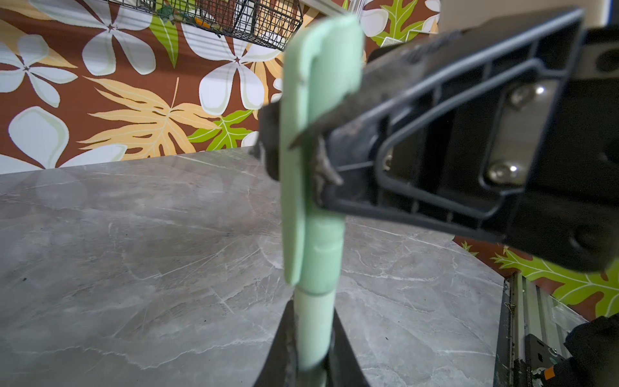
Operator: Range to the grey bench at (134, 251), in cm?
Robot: 31.9 centimeters or so.
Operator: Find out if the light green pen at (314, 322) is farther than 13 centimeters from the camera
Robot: No.
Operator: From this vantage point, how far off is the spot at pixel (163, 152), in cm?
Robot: Around 51.6 centimeters.
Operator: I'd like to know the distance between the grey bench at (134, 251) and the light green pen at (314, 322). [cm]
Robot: I'd say 36.6 centimeters.
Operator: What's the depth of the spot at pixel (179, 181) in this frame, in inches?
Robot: The camera is 18.1 inches from the spot at pixel (179, 181).
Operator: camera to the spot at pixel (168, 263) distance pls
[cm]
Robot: 31.9 centimeters, roughly.
